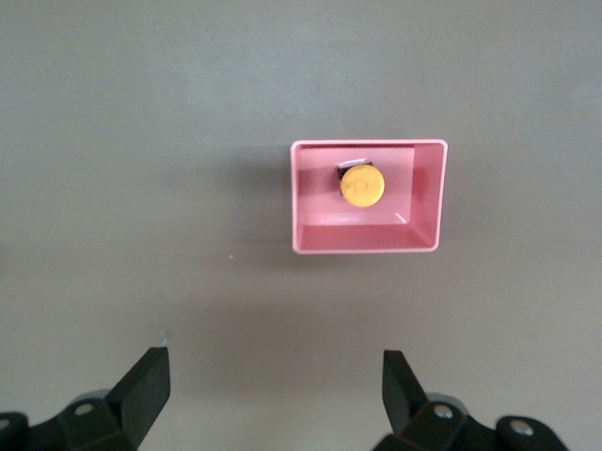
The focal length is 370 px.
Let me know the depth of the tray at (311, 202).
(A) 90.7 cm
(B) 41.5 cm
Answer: (B) 41.5 cm
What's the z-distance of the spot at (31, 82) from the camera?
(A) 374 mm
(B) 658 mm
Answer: (A) 374 mm
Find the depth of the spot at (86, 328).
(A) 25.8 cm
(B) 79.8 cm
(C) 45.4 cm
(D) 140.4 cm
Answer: (C) 45.4 cm
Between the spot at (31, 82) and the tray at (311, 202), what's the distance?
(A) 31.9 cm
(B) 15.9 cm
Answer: (A) 31.9 cm
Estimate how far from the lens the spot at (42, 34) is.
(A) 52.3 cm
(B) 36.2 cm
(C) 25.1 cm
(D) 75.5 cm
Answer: (B) 36.2 cm
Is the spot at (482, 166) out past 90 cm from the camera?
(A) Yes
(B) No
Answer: (B) No
